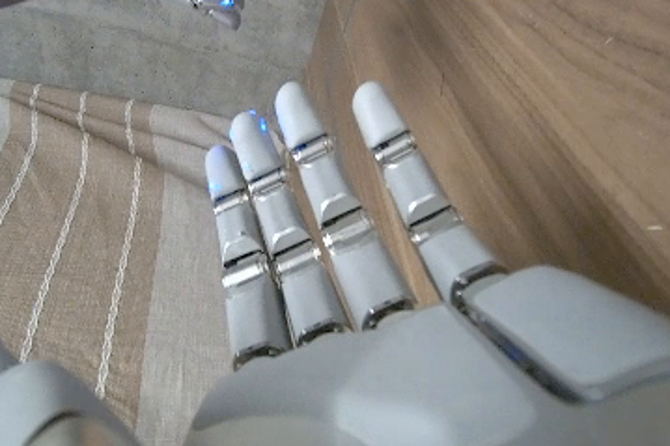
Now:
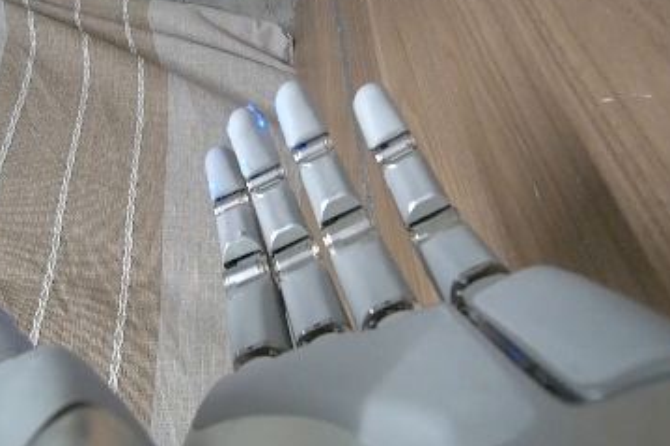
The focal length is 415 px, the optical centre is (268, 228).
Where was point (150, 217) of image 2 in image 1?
[133, 320]
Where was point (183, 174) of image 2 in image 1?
[173, 274]
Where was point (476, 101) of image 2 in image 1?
[491, 218]
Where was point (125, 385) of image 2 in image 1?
out of view
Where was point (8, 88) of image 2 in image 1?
[1, 182]
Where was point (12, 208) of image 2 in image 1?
out of view
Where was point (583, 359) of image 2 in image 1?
on the gripper
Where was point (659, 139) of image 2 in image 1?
out of view
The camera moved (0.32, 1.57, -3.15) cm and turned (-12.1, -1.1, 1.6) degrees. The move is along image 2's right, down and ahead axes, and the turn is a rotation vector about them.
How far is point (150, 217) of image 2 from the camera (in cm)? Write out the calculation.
In image 1: (133, 320)
Lens distortion: small, but non-square pixels can throw off triangulation
Depth by eye ~ 70.1 cm
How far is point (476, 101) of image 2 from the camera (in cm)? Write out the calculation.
In image 1: (491, 218)
Lens distortion: small, but non-square pixels can throw off triangulation
Depth by eye ~ 29.2 cm
